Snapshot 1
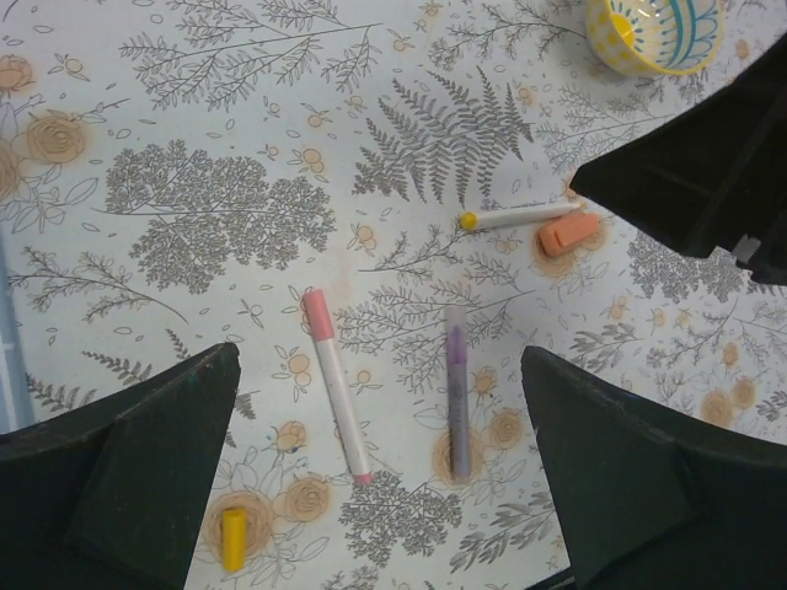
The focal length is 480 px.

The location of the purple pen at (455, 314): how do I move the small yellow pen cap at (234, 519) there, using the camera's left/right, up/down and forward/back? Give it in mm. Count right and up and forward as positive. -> (+134, +114, +69)
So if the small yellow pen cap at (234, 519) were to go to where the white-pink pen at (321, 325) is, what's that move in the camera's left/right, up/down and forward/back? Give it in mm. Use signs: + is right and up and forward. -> (+46, +108, +26)
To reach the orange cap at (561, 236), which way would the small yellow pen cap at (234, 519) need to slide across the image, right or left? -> right
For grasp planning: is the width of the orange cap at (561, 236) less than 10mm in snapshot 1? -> no
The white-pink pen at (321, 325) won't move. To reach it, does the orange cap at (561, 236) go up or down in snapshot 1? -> down
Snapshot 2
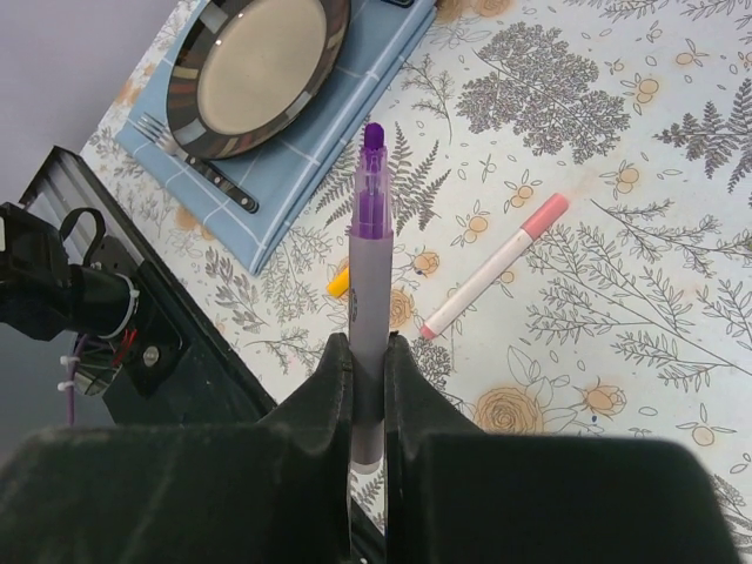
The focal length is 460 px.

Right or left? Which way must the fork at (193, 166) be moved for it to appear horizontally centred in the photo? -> right
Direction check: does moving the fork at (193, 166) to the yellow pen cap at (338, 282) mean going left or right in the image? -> right
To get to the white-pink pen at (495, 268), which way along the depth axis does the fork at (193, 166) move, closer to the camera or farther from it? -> closer
